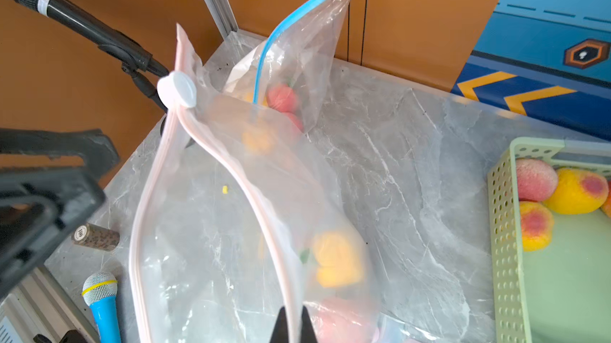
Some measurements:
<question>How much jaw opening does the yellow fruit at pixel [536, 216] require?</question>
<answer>The span of the yellow fruit at pixel [536, 216] from edge to edge is 1.6 inches.</answer>
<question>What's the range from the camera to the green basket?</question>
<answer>The image puts the green basket at a depth of 13.2 inches.</answer>
